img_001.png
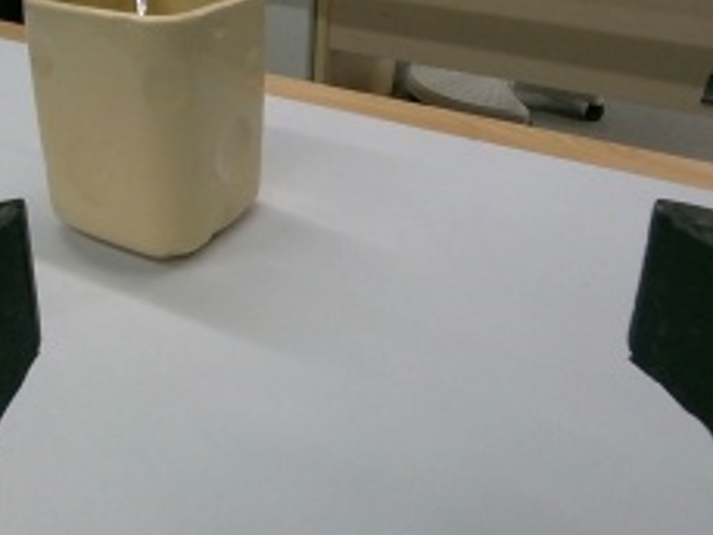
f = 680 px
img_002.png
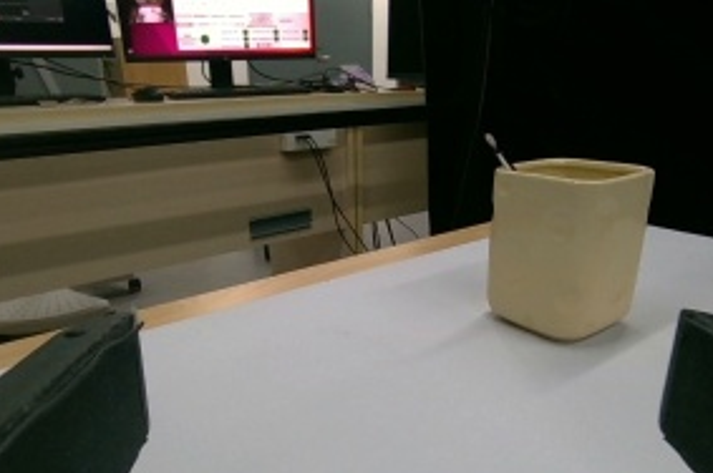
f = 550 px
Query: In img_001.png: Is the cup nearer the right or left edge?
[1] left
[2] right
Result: [1]
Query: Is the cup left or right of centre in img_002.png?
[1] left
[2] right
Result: [2]
